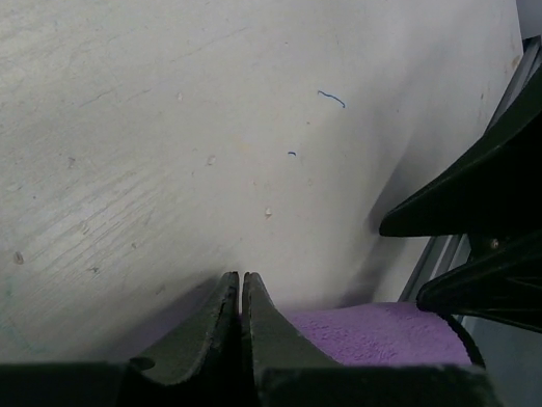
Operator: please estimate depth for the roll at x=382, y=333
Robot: Close to 6.9in.
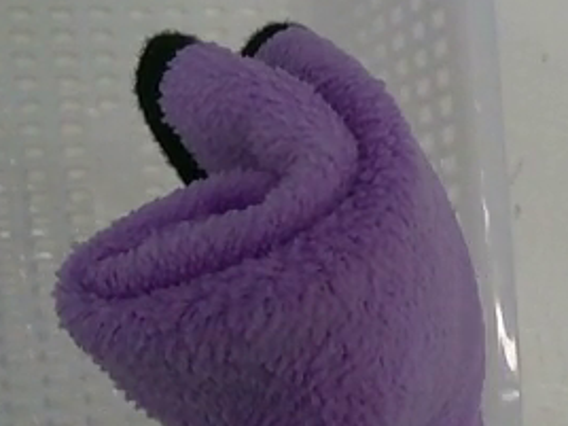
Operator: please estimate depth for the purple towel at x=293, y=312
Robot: Close to 3.8in.
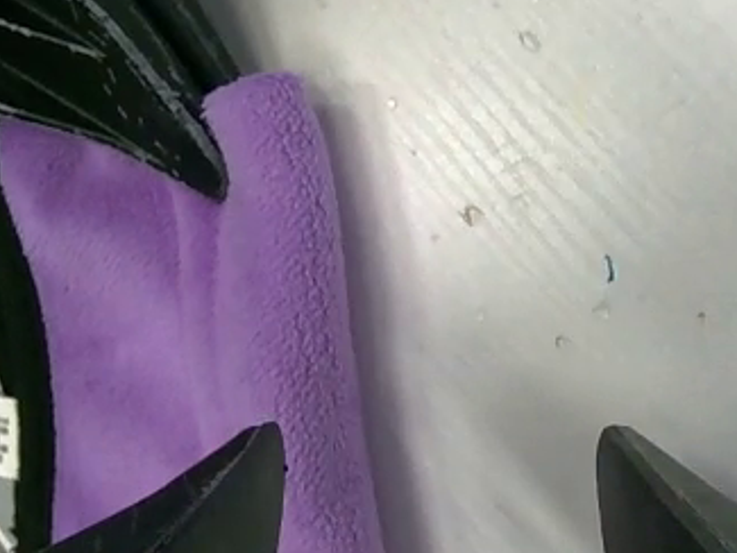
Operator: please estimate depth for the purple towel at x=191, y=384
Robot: Close to 8.1in.
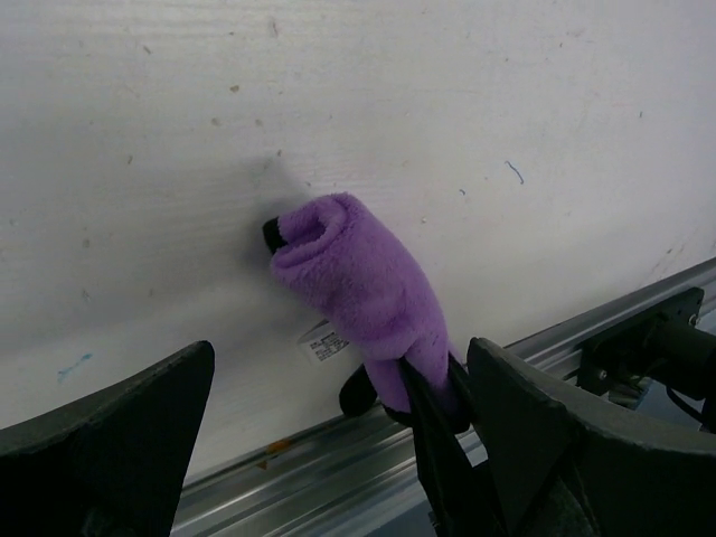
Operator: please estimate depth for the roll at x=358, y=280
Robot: Close to 6.9in.
